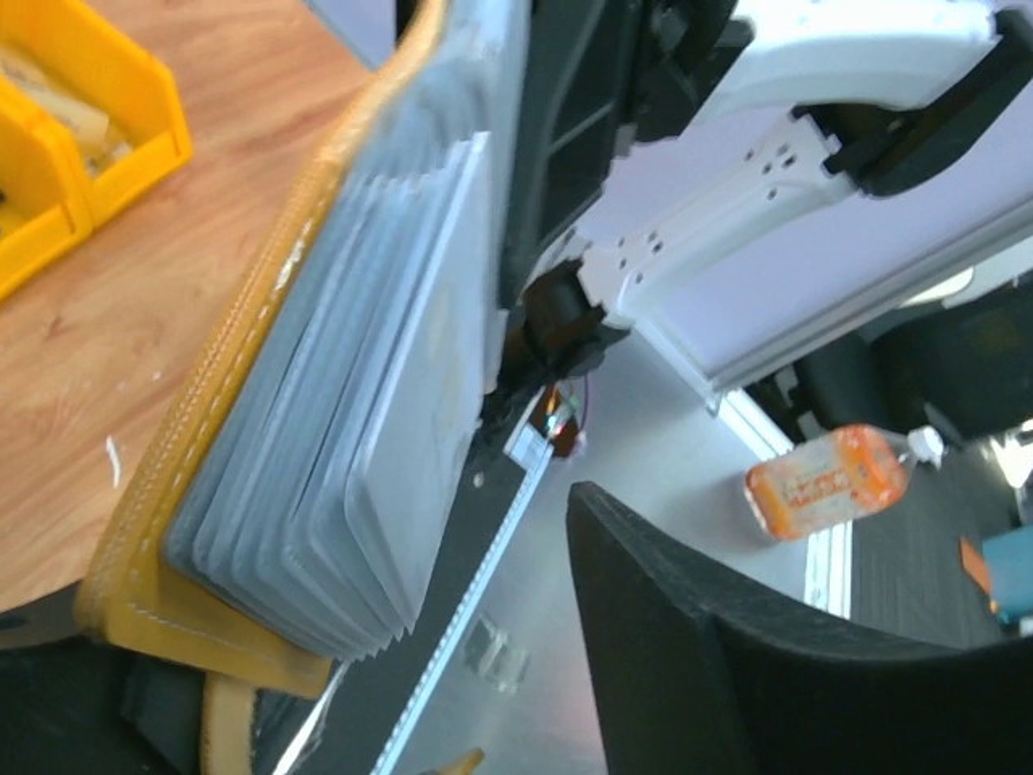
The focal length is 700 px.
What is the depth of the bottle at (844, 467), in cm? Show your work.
Physical span ≈ 9.6 cm
Edge pixels: (830, 434), (865, 515)
Span in pixels = √((865 − 830)² + (515 − 434)²) = 88 px
Depth = focal length × physical span ÷ span in pixels = 700 × 9.6 ÷ 88 = 76.4 cm
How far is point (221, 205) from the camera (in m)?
0.593
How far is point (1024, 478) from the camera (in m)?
4.084
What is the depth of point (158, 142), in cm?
52.8
